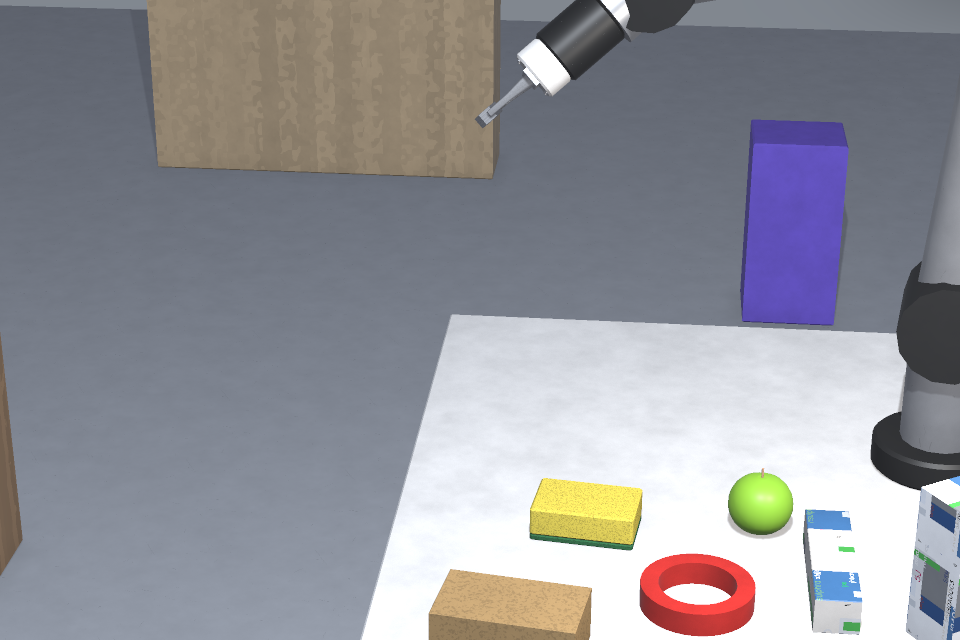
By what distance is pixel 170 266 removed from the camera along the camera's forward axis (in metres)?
4.48

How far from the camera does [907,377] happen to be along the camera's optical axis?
207.9 centimetres

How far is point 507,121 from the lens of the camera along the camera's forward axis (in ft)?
17.96

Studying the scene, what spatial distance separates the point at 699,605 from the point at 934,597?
21.7cm

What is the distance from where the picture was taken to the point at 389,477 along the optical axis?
11.642 ft

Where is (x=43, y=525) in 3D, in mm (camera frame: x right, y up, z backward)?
(-771, -363, -3384)

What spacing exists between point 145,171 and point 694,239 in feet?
4.87

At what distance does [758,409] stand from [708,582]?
400 millimetres

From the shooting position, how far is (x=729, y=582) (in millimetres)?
1871

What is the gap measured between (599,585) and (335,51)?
3218 millimetres

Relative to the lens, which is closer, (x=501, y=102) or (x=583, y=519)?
(x=583, y=519)

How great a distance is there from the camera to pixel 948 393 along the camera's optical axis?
204.2 centimetres

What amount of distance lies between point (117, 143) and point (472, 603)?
3.74m

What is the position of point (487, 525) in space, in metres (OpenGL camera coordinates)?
(0.008, -0.214, -1.997)

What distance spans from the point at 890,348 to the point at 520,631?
2.820 ft

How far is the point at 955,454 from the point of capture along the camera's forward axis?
2070mm

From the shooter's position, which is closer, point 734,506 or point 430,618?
point 430,618

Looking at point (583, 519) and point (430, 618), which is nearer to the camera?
point (430, 618)

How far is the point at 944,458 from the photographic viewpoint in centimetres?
206.2

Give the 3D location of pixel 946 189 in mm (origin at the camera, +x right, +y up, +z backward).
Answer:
(480, 134, -1971)

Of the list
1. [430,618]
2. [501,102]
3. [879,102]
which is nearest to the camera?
[430,618]

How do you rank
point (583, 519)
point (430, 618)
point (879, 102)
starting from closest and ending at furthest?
1. point (430, 618)
2. point (583, 519)
3. point (879, 102)

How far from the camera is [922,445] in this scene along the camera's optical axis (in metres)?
2.08
